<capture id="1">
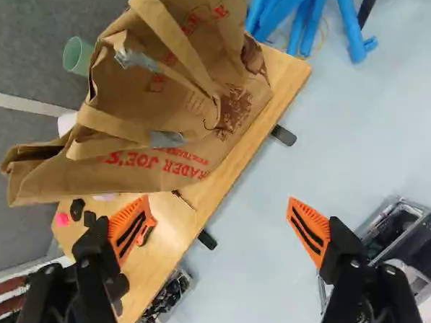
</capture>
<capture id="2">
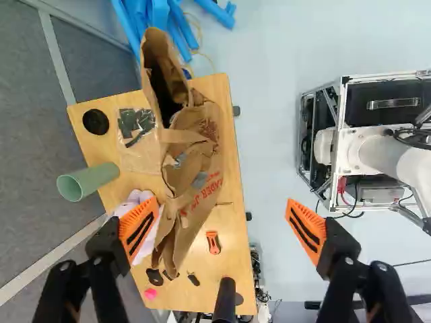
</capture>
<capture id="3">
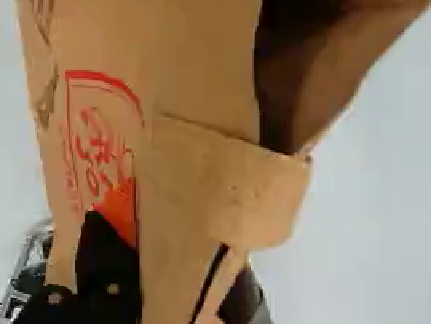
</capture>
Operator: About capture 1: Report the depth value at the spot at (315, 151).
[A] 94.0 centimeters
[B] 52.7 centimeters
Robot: A
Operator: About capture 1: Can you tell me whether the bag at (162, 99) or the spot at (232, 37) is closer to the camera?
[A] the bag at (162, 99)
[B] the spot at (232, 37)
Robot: B
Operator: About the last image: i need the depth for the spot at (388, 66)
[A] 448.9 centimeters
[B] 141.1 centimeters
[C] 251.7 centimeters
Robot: B
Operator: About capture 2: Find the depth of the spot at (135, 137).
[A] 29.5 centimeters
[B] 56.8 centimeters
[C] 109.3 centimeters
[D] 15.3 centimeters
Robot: B
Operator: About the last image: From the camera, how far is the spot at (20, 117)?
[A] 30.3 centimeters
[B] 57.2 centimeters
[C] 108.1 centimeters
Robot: C
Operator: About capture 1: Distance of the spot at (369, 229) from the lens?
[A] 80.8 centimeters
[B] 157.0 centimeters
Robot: A
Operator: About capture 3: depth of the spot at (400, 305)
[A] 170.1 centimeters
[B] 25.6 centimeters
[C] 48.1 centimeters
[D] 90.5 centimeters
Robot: A
